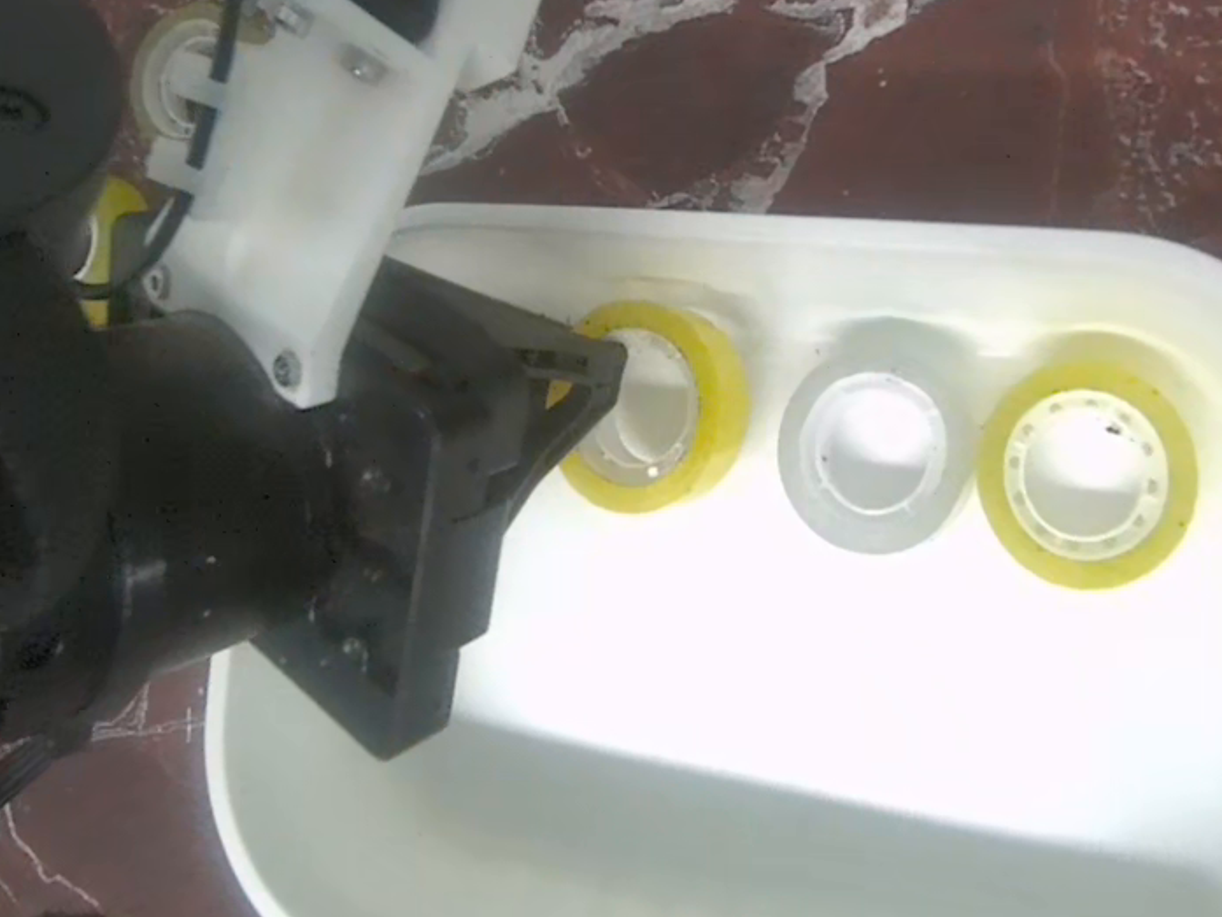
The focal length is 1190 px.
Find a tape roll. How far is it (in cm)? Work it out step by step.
Location: (1087, 453)
Endpoints: (995, 535), (1182, 414)
Apparent size = √((1182 − 995)² + (535 − 414)²) = 223 px
Physical size ≈ 4.9 cm
Depth = focal length × physical size ÷ apparent size = 1190 × 4.9 ÷ 223 = 26.1 cm
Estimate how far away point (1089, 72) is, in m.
0.301
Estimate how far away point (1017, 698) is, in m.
0.284
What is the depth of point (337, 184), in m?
0.199
